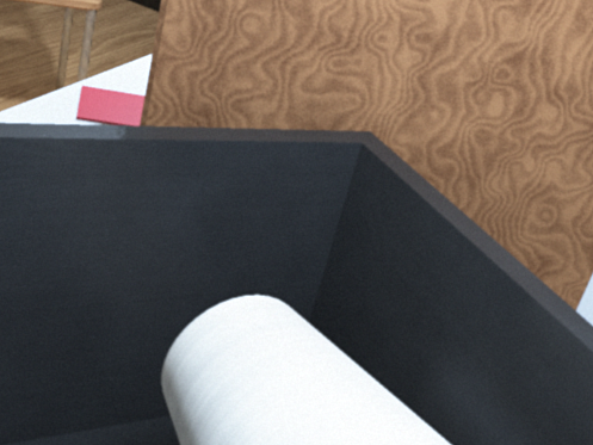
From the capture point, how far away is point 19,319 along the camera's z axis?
0.40m

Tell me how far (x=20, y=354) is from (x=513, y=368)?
0.22 metres

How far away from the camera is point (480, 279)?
0.36 metres

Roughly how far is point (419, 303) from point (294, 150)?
0.312ft

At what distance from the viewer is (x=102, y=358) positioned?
16.94 inches

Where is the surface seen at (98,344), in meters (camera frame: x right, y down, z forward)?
(-0.096, 0.059, 0.424)

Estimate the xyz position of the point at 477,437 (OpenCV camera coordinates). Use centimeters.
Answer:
(7.8, 9.2, 36.5)

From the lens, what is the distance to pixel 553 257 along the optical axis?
504 mm

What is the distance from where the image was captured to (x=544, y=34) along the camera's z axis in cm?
43.8

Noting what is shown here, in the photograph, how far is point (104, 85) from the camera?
2.826 feet

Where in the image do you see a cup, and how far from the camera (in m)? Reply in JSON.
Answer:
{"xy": [304, 438], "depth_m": 0.261}

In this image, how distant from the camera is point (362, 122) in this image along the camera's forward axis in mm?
461

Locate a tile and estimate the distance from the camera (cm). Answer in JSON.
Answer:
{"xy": [110, 106], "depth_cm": 81.3}

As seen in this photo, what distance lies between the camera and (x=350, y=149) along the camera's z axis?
16.97 inches
